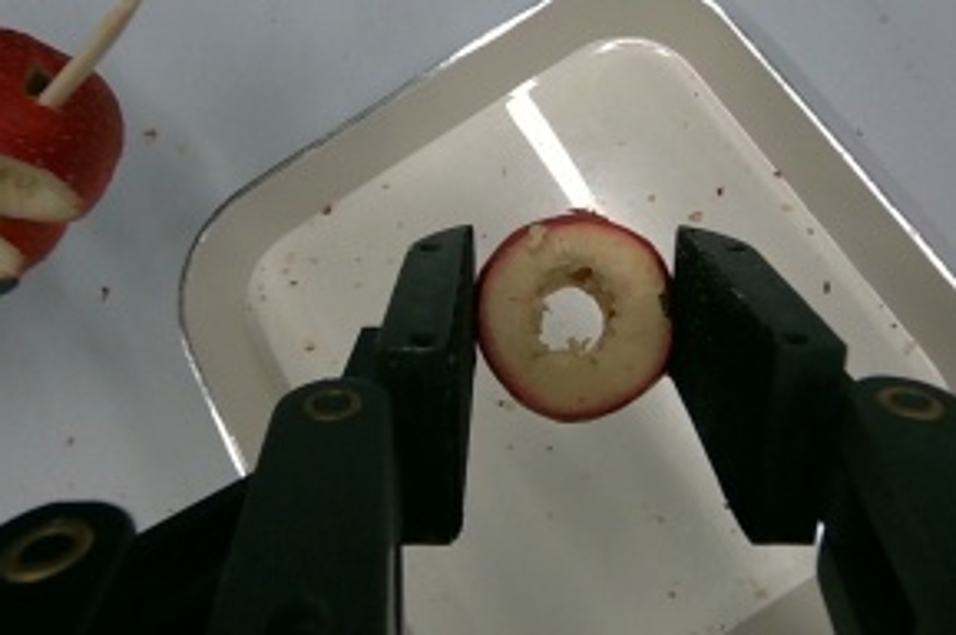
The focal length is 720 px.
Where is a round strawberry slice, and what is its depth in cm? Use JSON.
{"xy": [18, 157], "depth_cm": 9.9}
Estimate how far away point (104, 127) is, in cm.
10.8
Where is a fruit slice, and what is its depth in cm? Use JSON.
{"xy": [577, 378], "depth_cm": 8.2}
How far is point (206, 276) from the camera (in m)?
0.177
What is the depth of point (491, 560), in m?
0.160
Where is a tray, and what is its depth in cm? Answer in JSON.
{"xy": [613, 107], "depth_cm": 18.6}
